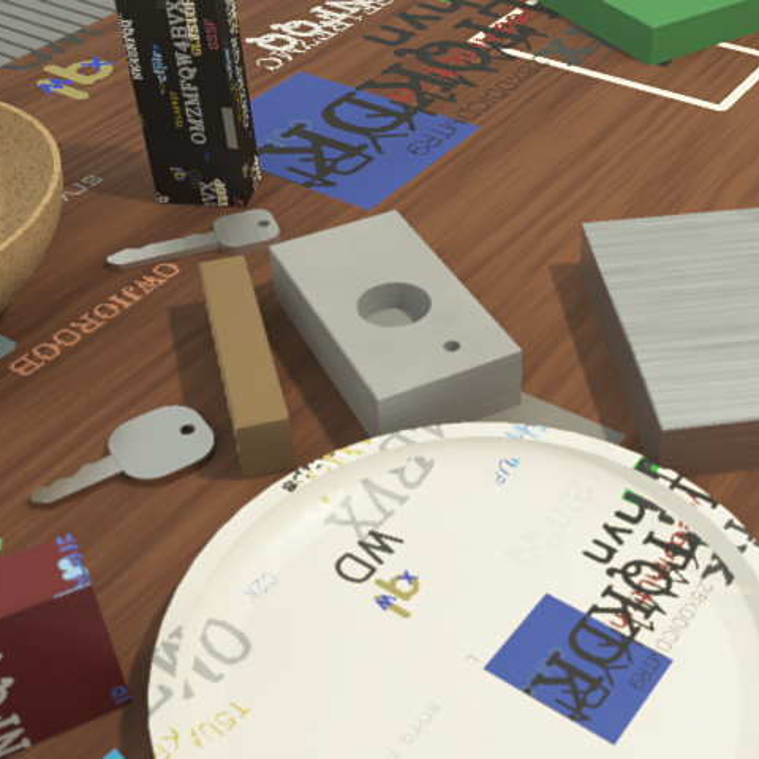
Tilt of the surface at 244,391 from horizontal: 0°
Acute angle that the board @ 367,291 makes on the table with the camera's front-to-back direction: 21°
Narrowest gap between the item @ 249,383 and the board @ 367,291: 0.7 centimeters
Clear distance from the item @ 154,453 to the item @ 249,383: 0.5 centimeters
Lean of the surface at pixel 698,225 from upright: 90°
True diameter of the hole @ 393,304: 2.0 centimeters
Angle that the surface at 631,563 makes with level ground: 0°
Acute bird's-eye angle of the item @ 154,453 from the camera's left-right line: 32°
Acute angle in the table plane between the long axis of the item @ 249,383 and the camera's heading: 10°
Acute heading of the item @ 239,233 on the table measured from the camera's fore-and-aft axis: 74°
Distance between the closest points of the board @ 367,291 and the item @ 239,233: 2.6 centimeters
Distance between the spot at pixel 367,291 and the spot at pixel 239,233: 7.0 centimeters
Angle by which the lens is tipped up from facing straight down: 50°
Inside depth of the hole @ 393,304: 0.9 centimeters
